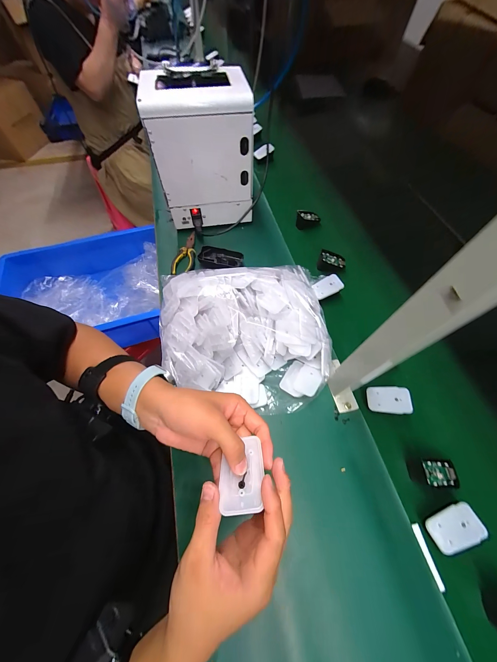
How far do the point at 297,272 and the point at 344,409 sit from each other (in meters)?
0.308

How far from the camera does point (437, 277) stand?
19.7cm

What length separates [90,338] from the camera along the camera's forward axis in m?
0.356

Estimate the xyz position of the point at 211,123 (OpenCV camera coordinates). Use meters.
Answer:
(-0.072, -0.408, 0.461)

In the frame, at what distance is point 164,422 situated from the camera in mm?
248

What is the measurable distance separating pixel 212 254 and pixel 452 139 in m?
1.475

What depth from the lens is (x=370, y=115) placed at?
3.916 feet

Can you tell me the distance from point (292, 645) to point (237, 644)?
7.3cm

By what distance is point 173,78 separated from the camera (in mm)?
506

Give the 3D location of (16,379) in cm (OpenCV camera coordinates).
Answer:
(-21.4, 4.5, 21.7)

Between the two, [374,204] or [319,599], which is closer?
[319,599]

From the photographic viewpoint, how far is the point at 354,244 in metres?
1.950

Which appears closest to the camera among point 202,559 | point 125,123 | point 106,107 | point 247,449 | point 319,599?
point 202,559

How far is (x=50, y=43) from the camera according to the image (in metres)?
0.876

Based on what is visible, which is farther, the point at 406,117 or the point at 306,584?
the point at 406,117

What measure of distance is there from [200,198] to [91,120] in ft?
3.267

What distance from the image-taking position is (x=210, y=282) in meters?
0.481

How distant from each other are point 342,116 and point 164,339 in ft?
4.992

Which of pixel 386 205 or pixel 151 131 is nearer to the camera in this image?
pixel 151 131

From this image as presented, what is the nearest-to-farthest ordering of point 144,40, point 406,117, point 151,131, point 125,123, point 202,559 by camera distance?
point 202,559 → point 151,131 → point 125,123 → point 406,117 → point 144,40

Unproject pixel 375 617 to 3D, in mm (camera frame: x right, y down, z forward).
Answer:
(174, 392, 321)

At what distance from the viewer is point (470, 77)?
1.037 metres

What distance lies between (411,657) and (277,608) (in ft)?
0.568
